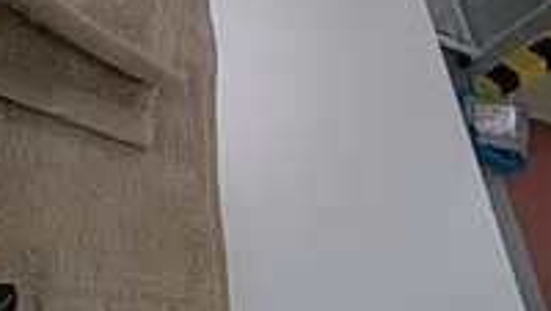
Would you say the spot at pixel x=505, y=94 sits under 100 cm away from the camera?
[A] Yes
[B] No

B

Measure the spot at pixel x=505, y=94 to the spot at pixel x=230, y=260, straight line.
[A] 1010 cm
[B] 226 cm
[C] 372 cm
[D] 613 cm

B

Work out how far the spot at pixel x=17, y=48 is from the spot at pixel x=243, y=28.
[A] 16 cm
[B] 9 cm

A

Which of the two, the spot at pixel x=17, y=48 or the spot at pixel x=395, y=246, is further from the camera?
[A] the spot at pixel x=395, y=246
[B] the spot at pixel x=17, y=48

A

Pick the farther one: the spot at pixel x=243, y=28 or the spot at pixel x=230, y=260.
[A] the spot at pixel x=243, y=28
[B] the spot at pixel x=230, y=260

A

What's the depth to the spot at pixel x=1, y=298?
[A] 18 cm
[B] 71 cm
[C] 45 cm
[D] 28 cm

A

